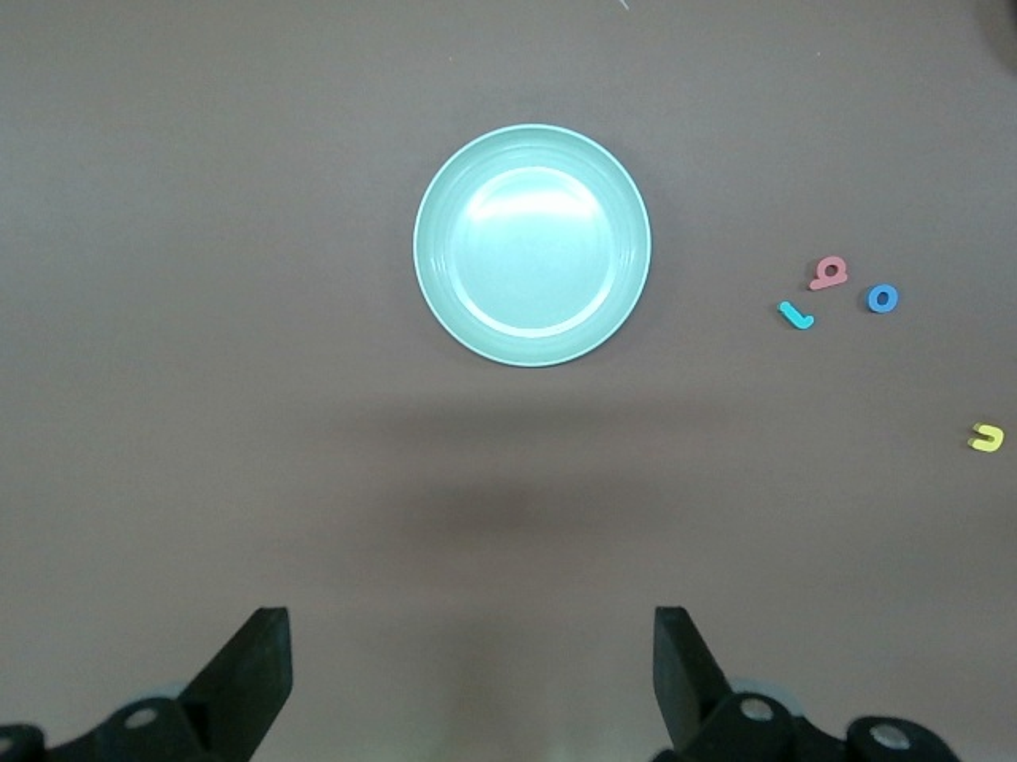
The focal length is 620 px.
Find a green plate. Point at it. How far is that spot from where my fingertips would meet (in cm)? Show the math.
Where the fingertips would meet: pixel (474, 620), depth: about 16.4 cm
Green plate: pixel (531, 237), depth: about 52.8 cm
Ahead = object depth - fingertip depth = 52.8 - 16.4 = 36.4 cm
Right of the fingertips: about 2.6 cm
Down from the fingertips: about -19.1 cm
Total distance = sqrt(ahead^2 + right^2 + down^2) = sqrt(36.4^2 + 2.6^2 + (-19.1)^2) = 41.2 cm
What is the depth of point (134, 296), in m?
0.55
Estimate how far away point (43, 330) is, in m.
0.56
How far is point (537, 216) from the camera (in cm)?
52.5
